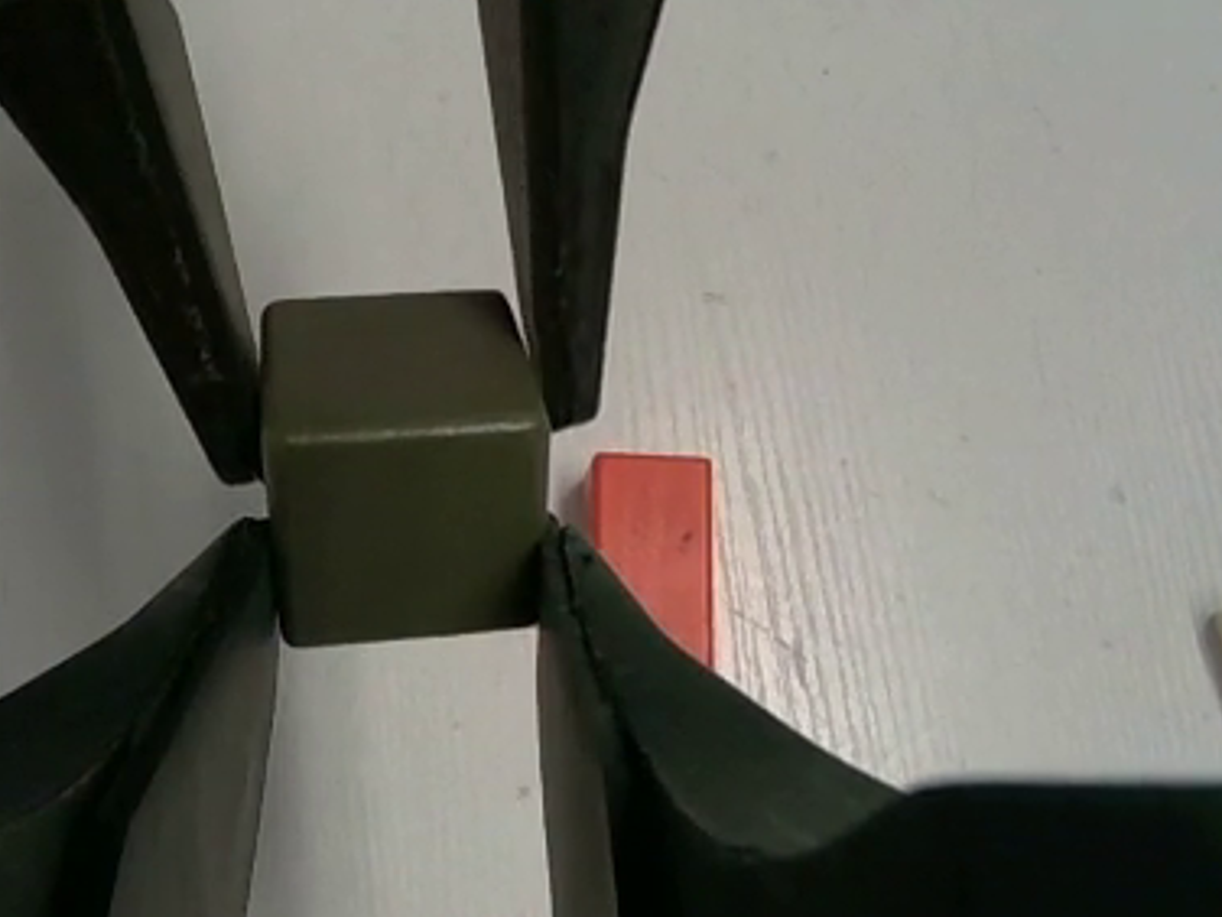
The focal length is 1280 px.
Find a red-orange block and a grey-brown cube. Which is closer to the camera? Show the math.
Red-orange block: pixel (648, 499), depth: about 31.4 cm
Grey-brown cube: pixel (404, 408), depth: about 13.1 cm
Comparison: 13.1 < 31.4
Closer: grey-brown cube
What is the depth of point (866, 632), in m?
0.335
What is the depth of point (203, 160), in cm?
14.0
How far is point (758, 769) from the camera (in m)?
0.079
